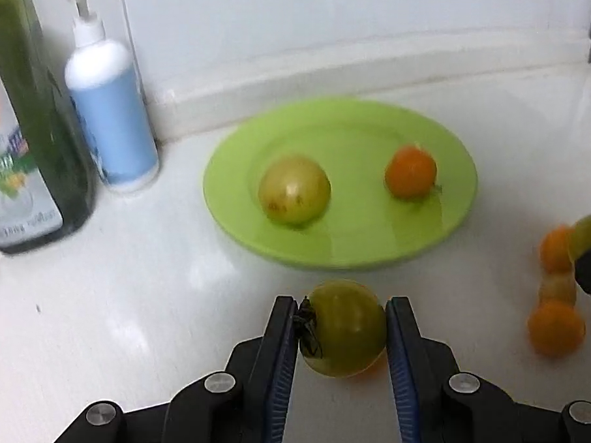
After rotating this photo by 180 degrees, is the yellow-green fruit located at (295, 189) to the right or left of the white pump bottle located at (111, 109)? Left.
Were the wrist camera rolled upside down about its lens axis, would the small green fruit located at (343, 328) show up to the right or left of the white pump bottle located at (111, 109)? Left.
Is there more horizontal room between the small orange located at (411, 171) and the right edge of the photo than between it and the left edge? No.
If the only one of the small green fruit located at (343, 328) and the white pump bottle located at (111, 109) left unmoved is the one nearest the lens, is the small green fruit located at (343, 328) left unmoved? Yes.
